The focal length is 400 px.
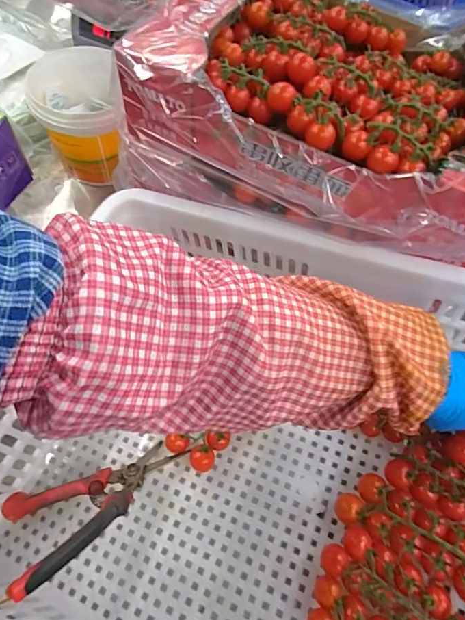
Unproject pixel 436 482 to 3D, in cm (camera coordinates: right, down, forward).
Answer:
(19.5, 16.2, 39.3)

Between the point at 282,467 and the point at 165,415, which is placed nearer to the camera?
the point at 165,415

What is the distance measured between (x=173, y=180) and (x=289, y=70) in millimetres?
170

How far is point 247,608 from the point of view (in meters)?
0.39

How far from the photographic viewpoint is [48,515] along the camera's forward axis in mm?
446

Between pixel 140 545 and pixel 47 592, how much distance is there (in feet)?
0.30

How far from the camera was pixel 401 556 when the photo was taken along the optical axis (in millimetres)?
378

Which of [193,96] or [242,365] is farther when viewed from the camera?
[193,96]

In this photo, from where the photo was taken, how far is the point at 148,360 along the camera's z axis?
7.98 inches

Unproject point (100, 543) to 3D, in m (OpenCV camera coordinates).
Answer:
(-0.133, 0.233, 0.429)

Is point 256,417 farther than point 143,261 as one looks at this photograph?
Yes

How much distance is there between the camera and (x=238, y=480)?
447mm

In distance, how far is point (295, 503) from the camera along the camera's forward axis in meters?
0.43

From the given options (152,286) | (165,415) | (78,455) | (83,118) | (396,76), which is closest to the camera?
(152,286)

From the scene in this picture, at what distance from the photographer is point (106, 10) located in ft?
2.17

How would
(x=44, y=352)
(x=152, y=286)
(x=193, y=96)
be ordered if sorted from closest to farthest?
1. (x=44, y=352)
2. (x=152, y=286)
3. (x=193, y=96)

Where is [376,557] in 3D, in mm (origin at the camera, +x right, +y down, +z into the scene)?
(130, 219, 376)

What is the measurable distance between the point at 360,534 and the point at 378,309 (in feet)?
0.74

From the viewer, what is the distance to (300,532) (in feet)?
1.37

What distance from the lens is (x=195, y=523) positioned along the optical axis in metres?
0.43

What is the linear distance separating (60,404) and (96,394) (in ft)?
0.05

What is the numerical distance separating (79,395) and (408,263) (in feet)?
1.04

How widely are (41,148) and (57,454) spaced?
48.0cm
